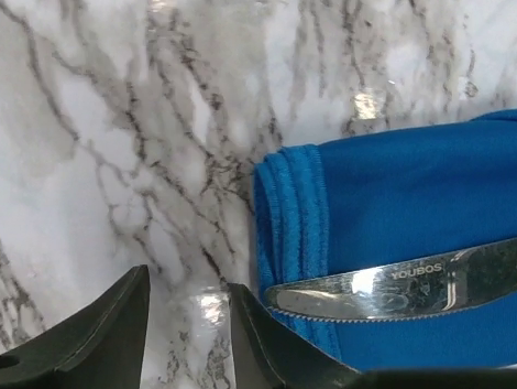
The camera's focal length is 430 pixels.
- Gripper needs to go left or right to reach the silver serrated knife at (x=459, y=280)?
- right
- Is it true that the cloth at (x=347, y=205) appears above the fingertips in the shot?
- yes
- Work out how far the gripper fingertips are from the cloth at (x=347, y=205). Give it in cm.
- 6.0 cm
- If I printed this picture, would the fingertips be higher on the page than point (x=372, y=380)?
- yes
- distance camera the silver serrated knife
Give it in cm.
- 14.1 cm
